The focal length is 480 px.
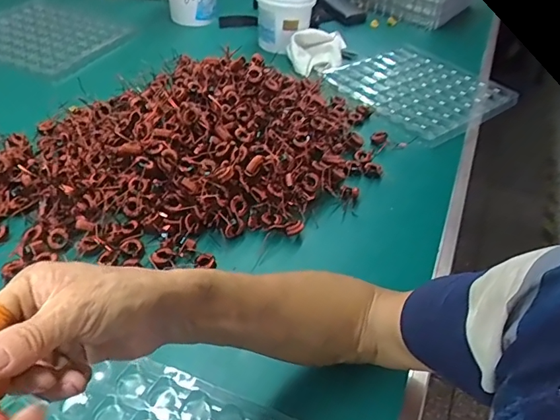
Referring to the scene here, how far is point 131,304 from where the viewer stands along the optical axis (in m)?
0.295

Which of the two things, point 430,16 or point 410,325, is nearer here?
point 410,325

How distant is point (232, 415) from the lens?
16.84 inches

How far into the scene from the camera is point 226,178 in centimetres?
60.0

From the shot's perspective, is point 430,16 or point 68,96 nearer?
point 68,96

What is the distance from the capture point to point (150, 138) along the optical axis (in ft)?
2.141

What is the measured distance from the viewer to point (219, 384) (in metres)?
0.445

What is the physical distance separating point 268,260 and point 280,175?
110 millimetres

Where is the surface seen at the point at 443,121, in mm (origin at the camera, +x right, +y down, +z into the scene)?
(292, -157, 857)

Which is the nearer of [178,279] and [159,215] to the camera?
[178,279]

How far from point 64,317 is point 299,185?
1.336ft

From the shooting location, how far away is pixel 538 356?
27.0cm

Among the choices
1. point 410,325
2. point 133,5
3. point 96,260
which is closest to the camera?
point 410,325

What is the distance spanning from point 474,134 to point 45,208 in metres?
0.723

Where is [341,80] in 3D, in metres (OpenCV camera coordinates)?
(0.119, -0.251, 0.935)

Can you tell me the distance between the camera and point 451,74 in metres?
1.008

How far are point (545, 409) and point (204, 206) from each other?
1.422ft

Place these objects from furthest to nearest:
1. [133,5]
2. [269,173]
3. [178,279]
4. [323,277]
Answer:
1. [133,5]
2. [269,173]
3. [323,277]
4. [178,279]

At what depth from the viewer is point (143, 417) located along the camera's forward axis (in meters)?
0.428

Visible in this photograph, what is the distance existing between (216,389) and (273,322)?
10.6 cm

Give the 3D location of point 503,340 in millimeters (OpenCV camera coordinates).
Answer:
(138, 81, 297)

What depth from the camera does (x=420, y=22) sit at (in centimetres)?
126.3

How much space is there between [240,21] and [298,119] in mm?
547
